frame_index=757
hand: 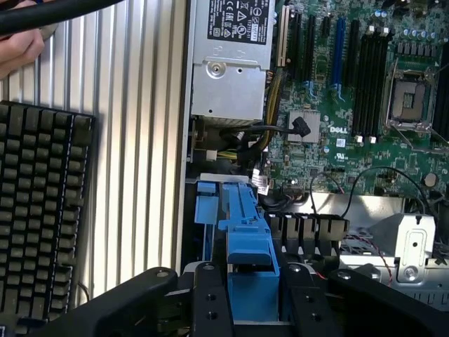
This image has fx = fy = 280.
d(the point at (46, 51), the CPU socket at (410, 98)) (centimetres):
53.0
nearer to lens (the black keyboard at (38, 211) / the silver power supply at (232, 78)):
silver power supply
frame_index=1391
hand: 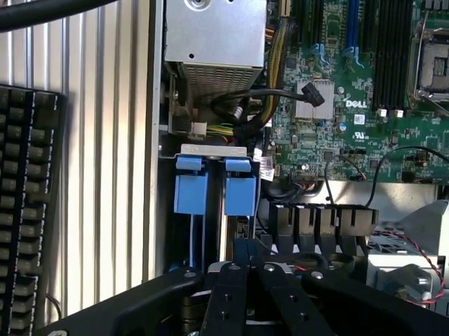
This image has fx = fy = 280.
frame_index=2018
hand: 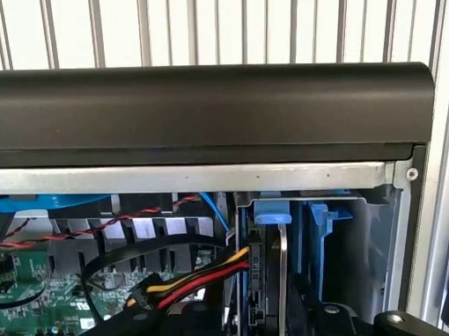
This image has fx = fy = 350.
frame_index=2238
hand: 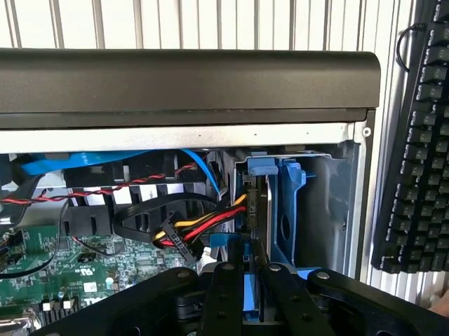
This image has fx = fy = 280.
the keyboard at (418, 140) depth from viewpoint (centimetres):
29.9
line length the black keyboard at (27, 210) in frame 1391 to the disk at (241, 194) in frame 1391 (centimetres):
25.0
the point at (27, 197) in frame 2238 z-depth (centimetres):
16.8
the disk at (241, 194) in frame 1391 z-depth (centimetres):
18.7
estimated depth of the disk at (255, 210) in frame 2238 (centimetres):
16.6
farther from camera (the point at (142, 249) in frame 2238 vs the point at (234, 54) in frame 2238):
point at (142, 249) in frame 2238
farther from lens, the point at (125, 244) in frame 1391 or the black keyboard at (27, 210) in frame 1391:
point at (125, 244) in frame 1391
